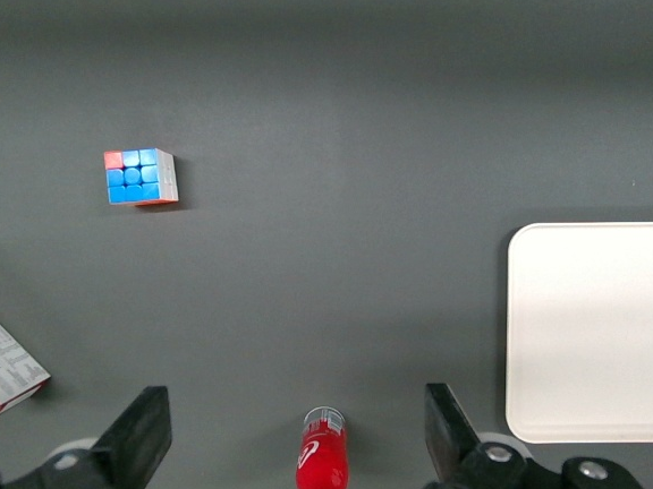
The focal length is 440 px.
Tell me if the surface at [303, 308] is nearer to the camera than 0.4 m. no
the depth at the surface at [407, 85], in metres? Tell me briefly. Roughly 0.512 m.
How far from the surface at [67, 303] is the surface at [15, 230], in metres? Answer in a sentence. I'd say 0.107 m.
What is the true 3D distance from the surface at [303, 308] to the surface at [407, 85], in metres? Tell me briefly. About 0.290 m, straight-line.
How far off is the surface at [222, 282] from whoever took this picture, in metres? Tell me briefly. 0.528 m, roughly.
